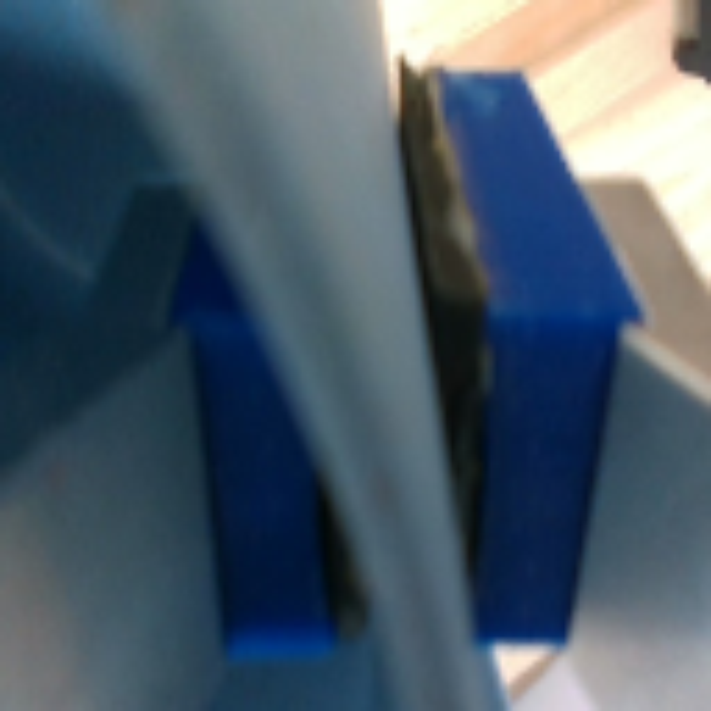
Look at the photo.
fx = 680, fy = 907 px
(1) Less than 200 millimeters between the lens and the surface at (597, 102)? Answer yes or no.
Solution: No.
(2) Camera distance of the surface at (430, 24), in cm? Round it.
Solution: 39 centimeters.
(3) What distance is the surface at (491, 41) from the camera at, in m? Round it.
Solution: 0.41 meters.
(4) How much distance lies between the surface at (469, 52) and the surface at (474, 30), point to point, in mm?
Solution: 10 millimeters.
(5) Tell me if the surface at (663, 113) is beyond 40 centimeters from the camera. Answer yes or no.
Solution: Yes.
